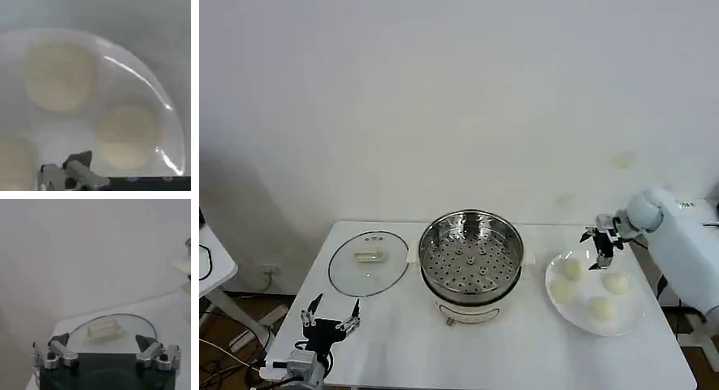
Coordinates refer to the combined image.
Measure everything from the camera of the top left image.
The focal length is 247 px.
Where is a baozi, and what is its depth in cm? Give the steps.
Position in the image: (60, 76)
Opposite edges: (25, 72), (95, 82)
Apparent size = √((95 − 25)² + (82 − 72)²) = 71 px
Actual size ≈ 8.4 cm
Depth = focal length × actual size / apparent size = 247 × 8.4 / 71 = 29.2 cm
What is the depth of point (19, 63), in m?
0.286
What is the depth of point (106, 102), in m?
0.317
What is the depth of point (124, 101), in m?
0.320
